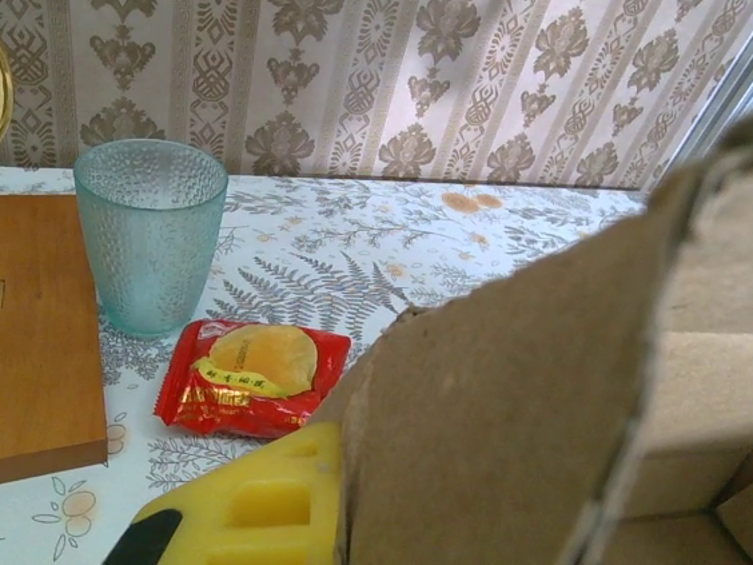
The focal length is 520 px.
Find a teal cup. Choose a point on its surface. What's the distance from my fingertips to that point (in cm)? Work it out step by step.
Where the fingertips would meet: at (347, 449), depth ≈ 9.4 cm
Teal cup: at (150, 194), depth ≈ 31.5 cm
Ahead = object depth - fingertip depth = 31.5 - 9.4 = 22.1 cm
Right of the fingertips ≈ -11.5 cm
Down from the fingertips ≈ -7.3 cm
Total distance = √(ahead² + right² + down²) = √(22.1² + (-11.5)² + (-7.3)²) = 26.0 cm
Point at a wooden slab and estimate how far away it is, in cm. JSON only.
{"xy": [4, 390], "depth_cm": 23.9}
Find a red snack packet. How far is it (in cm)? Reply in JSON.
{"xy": [244, 378], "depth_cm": 26.4}
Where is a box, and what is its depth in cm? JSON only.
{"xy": [553, 424], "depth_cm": 4.5}
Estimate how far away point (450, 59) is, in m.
0.51
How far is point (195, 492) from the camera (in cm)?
6.8
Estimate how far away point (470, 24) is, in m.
0.49
